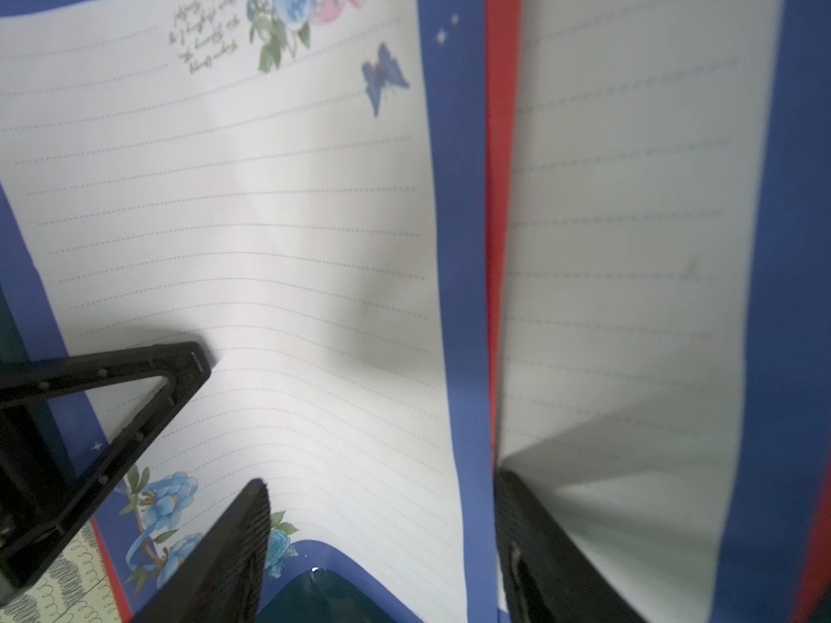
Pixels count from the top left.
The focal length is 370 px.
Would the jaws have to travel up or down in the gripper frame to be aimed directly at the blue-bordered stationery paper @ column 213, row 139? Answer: Up.
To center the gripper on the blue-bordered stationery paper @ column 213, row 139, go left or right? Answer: Left.
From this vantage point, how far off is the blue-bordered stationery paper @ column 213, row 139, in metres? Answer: About 0.105m.
